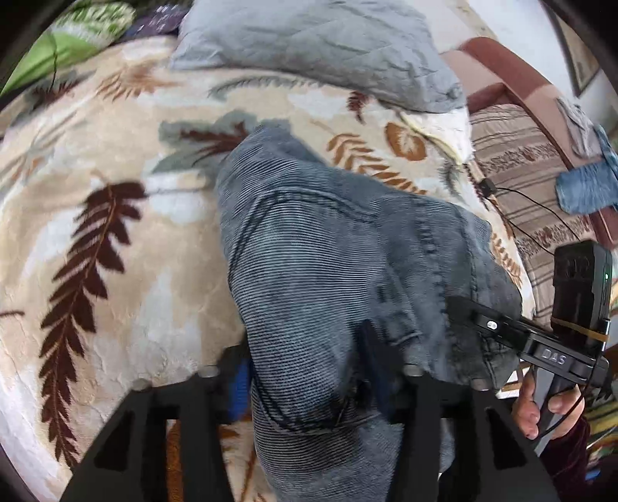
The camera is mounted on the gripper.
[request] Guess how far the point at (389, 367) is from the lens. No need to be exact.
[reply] Close to 0.08 m.
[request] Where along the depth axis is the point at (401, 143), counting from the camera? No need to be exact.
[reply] Its depth is about 0.37 m.
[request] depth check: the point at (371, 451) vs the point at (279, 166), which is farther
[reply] The point at (279, 166) is further away.
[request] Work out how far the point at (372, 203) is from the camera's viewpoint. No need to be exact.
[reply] Approximately 0.15 m.
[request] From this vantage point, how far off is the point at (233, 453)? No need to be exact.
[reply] 0.10 m.
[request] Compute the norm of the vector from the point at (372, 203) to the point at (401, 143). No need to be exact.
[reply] I get 0.32 m.
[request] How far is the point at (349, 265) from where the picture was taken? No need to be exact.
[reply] Its depth is about 0.12 m.
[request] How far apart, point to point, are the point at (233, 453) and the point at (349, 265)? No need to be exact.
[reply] I get 0.13 m.
